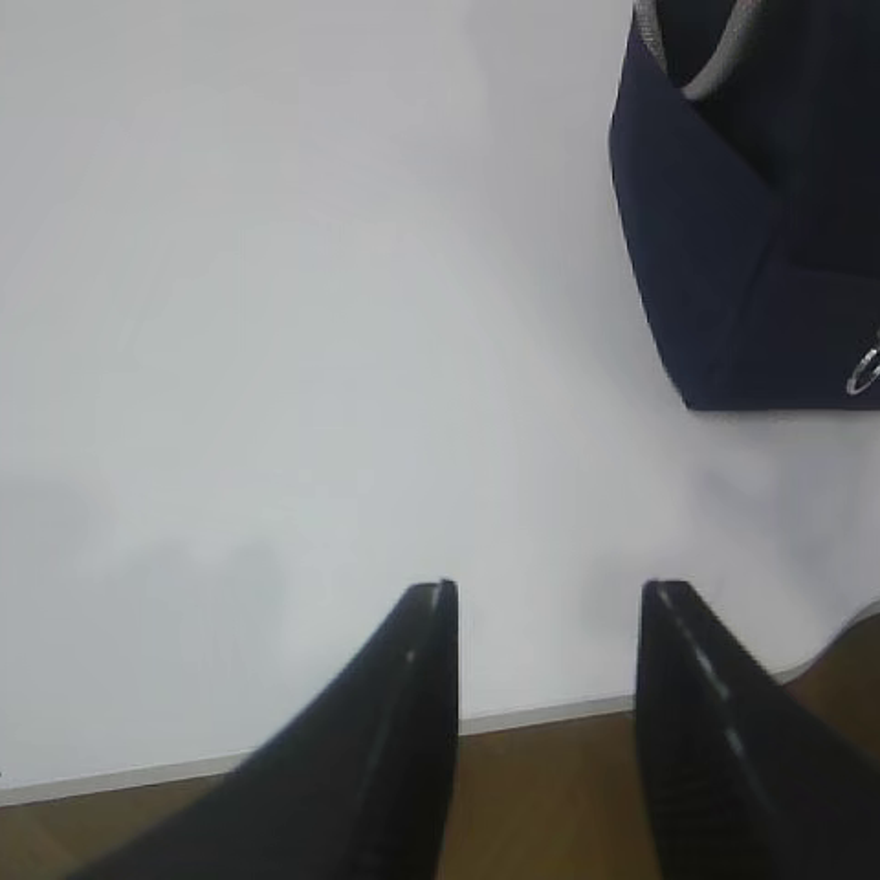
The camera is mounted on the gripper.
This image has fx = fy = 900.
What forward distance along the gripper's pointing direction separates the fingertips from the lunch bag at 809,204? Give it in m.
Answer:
about 0.220 m
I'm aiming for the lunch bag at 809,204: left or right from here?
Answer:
right
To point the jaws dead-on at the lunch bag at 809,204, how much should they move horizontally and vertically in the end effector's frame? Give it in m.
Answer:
0.091 m to the right, then 0.030 m up
